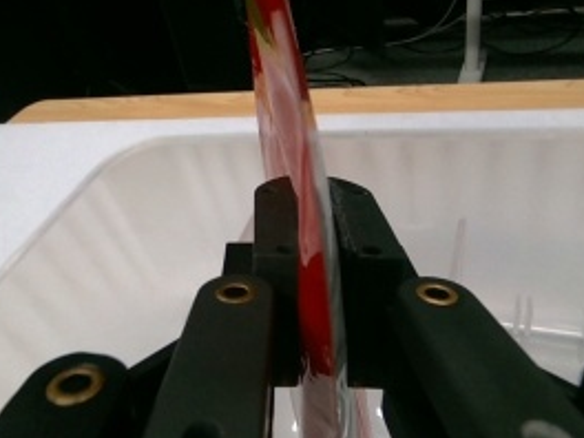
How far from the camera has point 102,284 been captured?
0.20 metres

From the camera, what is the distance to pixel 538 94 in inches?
13.94

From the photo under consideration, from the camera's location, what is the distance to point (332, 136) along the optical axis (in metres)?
0.18

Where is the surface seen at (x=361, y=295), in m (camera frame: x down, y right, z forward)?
(0.012, 0.011, 0.079)

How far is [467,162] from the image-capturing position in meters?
0.17

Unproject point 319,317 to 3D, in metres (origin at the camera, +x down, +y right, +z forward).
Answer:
(0.016, 0.004, 0.077)

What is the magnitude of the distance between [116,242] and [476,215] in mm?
146

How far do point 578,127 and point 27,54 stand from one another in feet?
4.82

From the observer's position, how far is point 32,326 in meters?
0.17

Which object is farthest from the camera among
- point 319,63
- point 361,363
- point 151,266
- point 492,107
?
point 319,63

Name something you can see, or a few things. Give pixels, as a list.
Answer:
- thin red packet (301,171)

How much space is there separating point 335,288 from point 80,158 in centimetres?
37.5

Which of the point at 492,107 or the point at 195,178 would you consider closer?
the point at 195,178

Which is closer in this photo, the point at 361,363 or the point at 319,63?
the point at 361,363

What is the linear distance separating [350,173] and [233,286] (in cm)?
11.8

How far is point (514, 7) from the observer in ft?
5.79

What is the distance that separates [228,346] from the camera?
0.06 meters

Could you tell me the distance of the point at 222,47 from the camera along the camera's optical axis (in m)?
1.42
